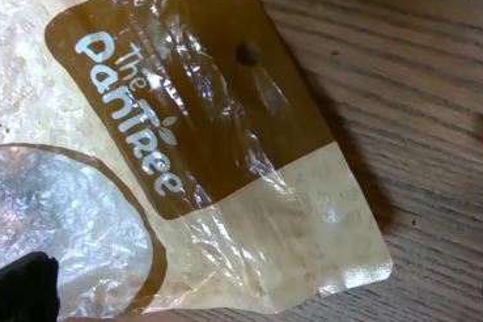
The end effector reaches the snack bag at column 100, row 135 with its fingertips after moving 5.7 cm to the left, 1.1 cm up and 4.8 cm forward.
